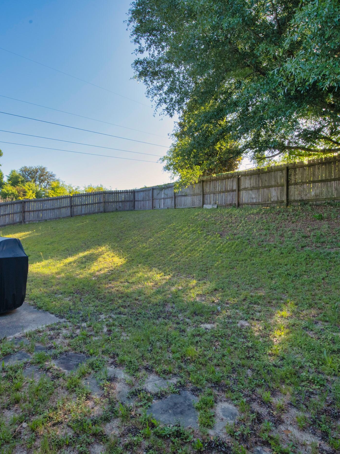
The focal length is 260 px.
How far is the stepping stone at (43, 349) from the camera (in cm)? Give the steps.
Edge pixels: (34, 348), (54, 350)
Physical size ≈ 23.6 cm
Size in the image = √((54 − 34)² + (350 − 348)²) = 20 px
Distance = focal length × physical size / size in the image = 260 × 23.6 / 20 = 306.8 cm
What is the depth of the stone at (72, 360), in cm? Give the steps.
Edge pixels: (53, 362), (87, 357)
Physical size ≈ 36.4 cm
Size in the image = √((87 − 53)² + (362 − 357)²) = 34 px
Distance = focal length × physical size / size in the image = 260 × 36.4 / 34 = 278.4 cm
